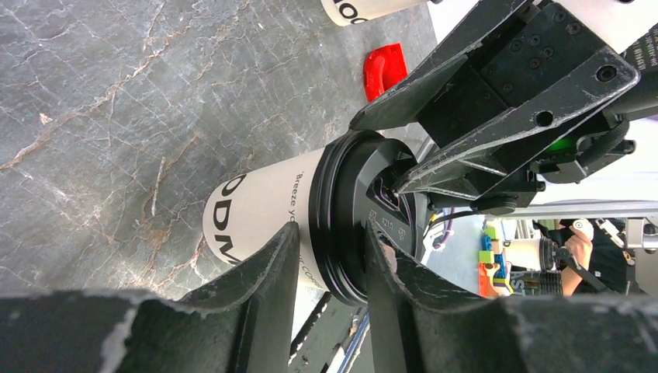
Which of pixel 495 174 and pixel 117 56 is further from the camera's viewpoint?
pixel 495 174

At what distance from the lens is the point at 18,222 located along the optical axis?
0.471 feet

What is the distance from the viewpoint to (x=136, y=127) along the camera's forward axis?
186mm

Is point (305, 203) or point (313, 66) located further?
point (313, 66)

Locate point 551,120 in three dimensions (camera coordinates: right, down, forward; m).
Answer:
(0.105, -0.032, 0.161)

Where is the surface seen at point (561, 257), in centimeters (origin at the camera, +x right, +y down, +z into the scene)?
(87.8, 27.1, 128.5)

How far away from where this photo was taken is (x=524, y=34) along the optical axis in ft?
0.61

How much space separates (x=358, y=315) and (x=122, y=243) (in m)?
0.24

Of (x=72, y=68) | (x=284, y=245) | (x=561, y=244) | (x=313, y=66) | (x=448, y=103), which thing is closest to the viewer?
(x=284, y=245)

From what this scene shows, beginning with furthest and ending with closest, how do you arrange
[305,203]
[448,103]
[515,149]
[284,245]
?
[448,103]
[515,149]
[305,203]
[284,245]

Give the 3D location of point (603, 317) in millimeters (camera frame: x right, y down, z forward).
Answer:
(26, 12, 32)

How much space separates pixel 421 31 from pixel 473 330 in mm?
632

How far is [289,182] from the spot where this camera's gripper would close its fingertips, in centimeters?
3.0

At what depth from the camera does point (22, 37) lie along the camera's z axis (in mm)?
150

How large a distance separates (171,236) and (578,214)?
756 mm

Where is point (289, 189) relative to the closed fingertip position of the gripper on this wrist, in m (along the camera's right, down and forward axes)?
(-0.018, -0.018, 0.005)

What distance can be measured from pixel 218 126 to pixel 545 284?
3.118ft

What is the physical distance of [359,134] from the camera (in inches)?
6.24

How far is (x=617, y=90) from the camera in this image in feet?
0.50

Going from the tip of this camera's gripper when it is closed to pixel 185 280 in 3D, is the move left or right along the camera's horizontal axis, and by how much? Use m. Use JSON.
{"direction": "left", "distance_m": 0.088}

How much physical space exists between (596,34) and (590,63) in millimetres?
26

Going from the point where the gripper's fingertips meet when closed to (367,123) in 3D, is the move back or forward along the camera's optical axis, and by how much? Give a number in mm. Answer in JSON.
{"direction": "forward", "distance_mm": 38}

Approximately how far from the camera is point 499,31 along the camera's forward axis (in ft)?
0.60

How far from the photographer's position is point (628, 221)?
815 millimetres

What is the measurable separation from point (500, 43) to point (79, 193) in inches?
9.38

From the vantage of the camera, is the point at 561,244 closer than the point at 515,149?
No

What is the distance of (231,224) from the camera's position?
18.4cm
